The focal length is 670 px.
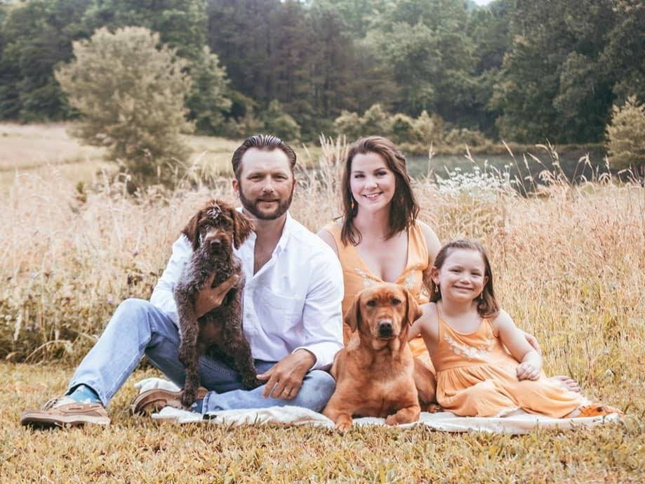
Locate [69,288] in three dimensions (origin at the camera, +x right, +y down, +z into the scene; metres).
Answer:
(-2.18, 0.40, 5.75)

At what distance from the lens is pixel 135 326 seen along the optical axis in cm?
341

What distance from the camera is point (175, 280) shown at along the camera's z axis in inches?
139

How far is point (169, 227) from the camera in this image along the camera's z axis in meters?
6.52

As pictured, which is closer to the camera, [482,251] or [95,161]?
[482,251]

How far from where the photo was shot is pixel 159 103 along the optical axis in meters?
22.7

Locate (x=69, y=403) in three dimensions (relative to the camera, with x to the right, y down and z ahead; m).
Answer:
(-1.23, 0.78, 3.25)

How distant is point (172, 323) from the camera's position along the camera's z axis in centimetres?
356

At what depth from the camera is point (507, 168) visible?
7.78 metres

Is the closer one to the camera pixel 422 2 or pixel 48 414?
pixel 48 414

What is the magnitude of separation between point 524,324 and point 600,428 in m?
2.07

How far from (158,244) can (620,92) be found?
19.0 ft

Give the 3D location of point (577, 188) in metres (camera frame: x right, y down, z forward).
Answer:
(2.56, -0.53, 6.69)

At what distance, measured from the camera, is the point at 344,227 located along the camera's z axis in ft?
14.2

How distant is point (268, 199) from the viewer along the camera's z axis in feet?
11.8

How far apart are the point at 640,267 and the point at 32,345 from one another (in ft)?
17.0

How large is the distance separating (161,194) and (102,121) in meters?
17.2

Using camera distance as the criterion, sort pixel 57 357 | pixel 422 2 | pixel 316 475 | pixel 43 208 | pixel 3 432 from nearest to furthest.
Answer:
pixel 316 475 → pixel 3 432 → pixel 57 357 → pixel 43 208 → pixel 422 2

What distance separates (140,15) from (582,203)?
69.8 feet

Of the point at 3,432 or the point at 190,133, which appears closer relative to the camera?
the point at 3,432

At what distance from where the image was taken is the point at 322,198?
7266 millimetres

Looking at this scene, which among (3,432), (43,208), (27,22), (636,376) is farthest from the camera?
(27,22)

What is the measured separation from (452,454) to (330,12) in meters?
16.4
